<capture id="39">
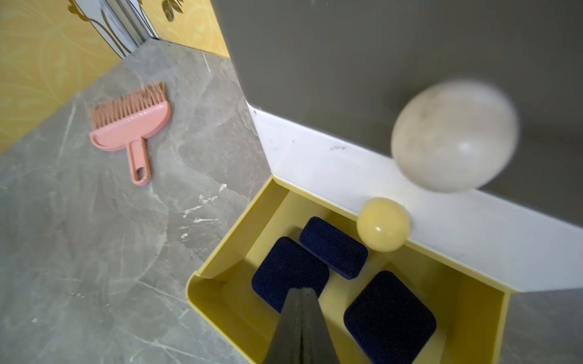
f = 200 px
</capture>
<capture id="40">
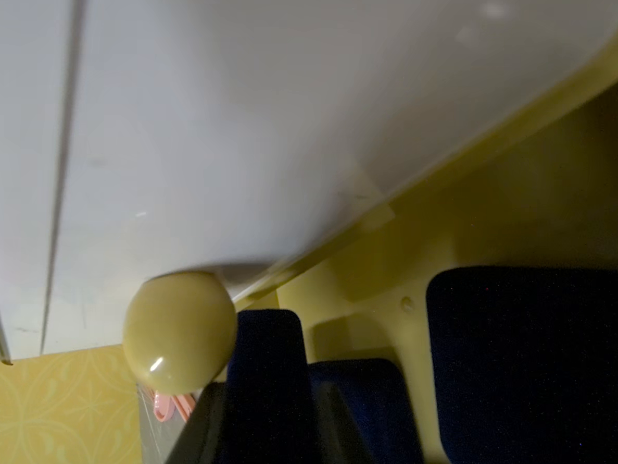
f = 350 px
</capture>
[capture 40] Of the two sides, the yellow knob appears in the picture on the left.
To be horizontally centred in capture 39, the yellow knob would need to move left.
